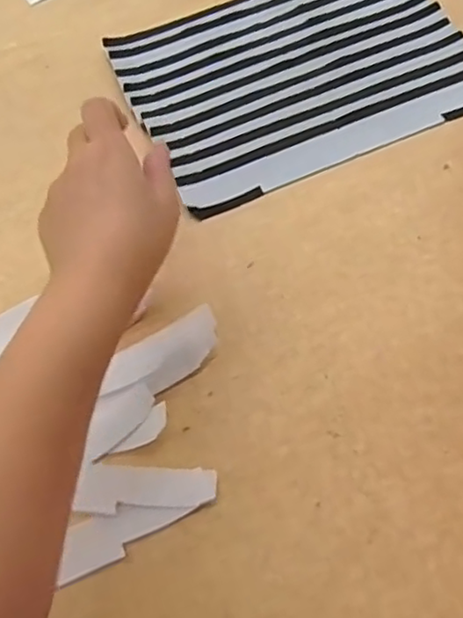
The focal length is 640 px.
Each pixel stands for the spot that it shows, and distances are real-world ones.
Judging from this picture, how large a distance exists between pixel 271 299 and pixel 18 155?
218 millimetres

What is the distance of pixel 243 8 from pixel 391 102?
0.15 metres

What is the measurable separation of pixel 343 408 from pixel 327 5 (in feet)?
1.09

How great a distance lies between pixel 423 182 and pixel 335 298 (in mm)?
112

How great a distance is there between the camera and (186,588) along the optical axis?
0.36 meters

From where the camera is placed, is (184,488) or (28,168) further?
(28,168)

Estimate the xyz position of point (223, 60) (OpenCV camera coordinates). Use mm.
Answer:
(-6, -197, 497)

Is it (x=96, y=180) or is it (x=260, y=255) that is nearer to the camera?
(x=96, y=180)

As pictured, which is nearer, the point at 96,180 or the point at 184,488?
the point at 96,180

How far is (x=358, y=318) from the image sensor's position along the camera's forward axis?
0.42 meters

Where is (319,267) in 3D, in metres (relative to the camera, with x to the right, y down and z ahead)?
(0.059, -0.029, 0.436)

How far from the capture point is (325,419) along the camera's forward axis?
0.39 metres

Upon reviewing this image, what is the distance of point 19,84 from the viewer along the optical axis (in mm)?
489

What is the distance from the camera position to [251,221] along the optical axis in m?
0.45

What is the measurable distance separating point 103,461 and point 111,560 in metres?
0.05

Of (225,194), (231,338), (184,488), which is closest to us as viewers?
(184,488)

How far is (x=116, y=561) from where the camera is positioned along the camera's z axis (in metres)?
0.36

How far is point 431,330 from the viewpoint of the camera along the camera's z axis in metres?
0.41

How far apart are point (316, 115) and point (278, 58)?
5.9 centimetres

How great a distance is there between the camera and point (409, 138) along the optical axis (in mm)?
471

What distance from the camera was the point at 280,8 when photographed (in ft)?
1.68

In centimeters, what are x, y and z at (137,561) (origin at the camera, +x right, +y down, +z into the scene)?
(-5.2, 13.8, 35.9)

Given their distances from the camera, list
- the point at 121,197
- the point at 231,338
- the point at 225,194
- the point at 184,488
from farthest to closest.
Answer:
the point at 225,194
the point at 231,338
the point at 184,488
the point at 121,197
